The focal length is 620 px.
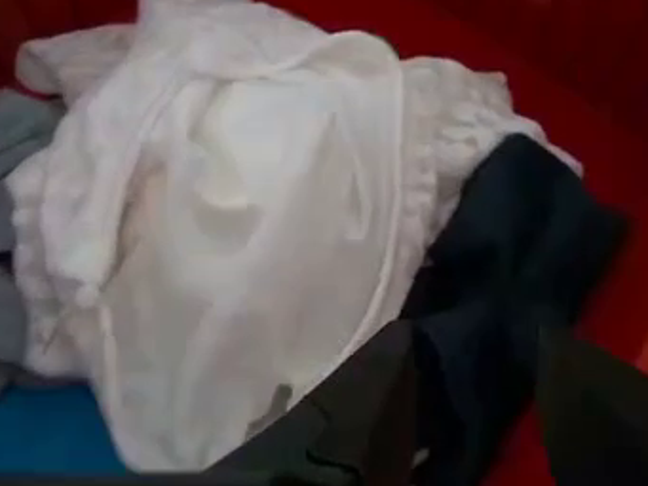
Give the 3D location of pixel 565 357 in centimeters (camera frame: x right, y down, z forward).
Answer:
(3.5, 1.7, 8.6)

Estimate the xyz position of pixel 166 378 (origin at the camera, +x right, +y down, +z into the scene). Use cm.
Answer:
(-6.1, 5.4, 25.7)

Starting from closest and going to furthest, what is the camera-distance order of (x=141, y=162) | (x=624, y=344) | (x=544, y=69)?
(x=624, y=344)
(x=141, y=162)
(x=544, y=69)

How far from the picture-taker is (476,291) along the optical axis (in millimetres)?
286

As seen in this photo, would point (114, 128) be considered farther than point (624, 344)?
Yes

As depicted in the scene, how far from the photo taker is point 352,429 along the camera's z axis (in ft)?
0.221

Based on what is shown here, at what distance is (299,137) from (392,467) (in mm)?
226

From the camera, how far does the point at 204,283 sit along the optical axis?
26.1 centimetres

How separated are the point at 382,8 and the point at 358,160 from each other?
24.9 cm

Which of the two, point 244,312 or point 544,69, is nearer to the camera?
point 244,312

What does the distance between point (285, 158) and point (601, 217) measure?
168mm

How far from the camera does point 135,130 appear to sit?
0.296 meters

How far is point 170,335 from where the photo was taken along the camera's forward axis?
0.259 meters

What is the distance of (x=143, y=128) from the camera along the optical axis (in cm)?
29.7

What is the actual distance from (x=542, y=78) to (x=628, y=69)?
6.8 centimetres

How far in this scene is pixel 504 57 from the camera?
1.542ft

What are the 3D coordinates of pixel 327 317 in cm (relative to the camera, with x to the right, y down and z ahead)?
(0.3, 3.3, 27.7)

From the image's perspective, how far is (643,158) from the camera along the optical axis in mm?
418

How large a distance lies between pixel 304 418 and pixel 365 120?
0.247m

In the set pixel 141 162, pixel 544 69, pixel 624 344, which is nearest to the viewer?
pixel 624 344

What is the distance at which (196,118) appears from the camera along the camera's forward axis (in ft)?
0.972

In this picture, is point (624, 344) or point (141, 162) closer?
point (624, 344)

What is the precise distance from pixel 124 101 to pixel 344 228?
0.120 m
